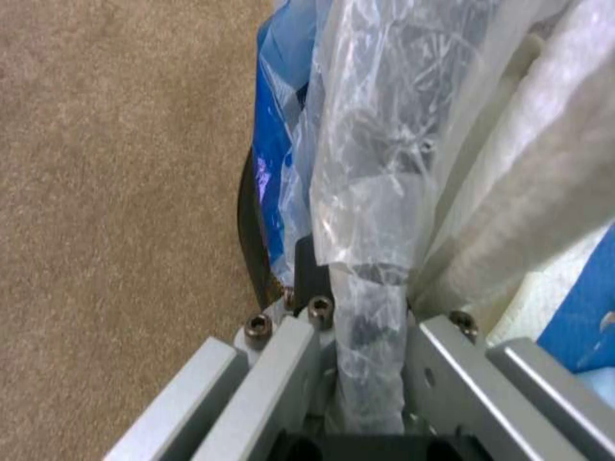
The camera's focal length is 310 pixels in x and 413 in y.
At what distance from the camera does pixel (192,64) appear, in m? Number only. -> 0.40
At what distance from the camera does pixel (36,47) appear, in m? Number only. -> 0.33
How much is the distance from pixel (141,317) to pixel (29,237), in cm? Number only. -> 11
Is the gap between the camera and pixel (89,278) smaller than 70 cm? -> Yes.
